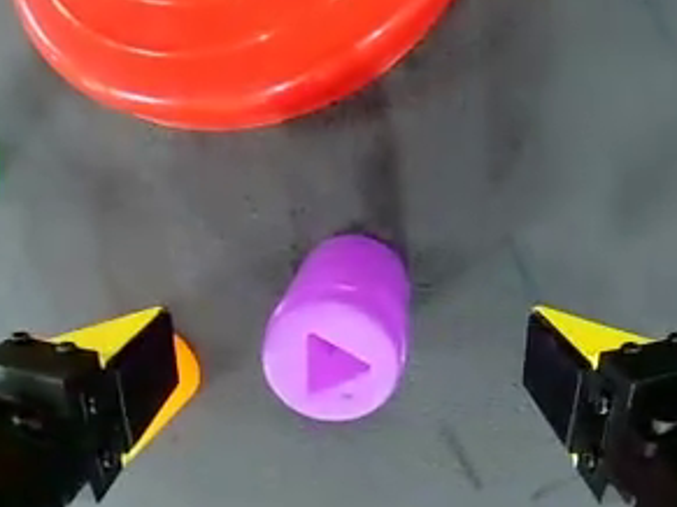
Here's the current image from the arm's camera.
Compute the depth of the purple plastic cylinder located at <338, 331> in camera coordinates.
roughly 98 mm
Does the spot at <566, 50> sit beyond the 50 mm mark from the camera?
yep
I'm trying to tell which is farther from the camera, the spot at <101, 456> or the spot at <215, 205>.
the spot at <215, 205>
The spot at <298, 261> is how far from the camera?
roughly 153 mm
